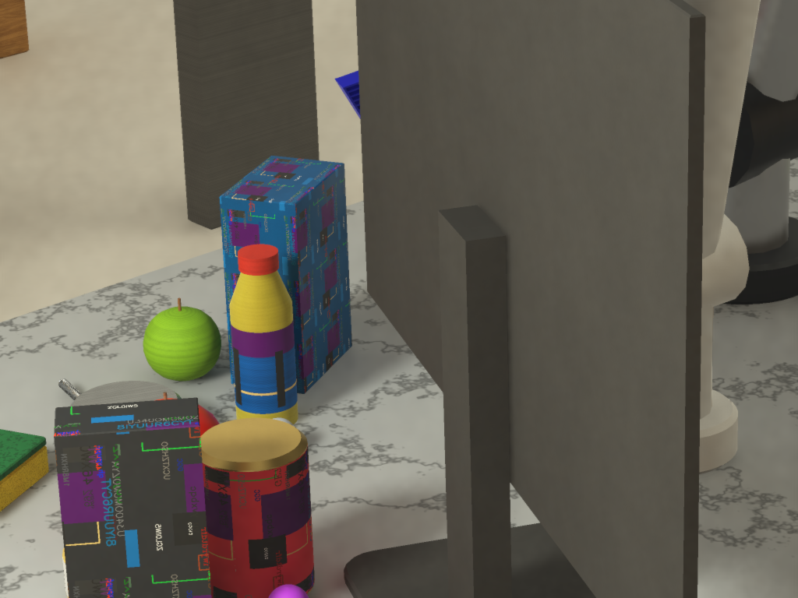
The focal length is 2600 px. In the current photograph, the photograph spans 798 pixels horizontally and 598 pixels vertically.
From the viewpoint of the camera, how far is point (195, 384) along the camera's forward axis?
2036 millimetres

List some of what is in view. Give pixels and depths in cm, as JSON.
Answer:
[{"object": "can", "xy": [257, 508], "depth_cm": 166.6}]

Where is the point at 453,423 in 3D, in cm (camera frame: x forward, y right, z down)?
(161.8, 3.4, 7.8)

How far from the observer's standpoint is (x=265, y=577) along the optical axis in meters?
1.686

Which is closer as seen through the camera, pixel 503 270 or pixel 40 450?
pixel 503 270

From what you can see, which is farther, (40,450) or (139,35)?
(139,35)

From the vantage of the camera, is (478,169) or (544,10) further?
(478,169)

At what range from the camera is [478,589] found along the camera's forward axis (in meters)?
1.627

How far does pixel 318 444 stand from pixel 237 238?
6.87 inches

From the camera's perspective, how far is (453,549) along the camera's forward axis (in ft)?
5.451

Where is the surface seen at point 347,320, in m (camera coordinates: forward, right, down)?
(2.078, -0.041, 0.017)

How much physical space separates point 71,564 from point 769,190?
775mm

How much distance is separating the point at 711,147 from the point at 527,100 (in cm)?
32.8

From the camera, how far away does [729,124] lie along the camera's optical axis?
5.786 ft

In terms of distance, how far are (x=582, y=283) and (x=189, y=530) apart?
335 mm

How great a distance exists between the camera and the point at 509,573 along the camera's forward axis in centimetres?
162.9

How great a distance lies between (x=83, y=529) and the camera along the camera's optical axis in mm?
1604

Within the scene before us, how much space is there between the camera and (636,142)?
1.307 metres
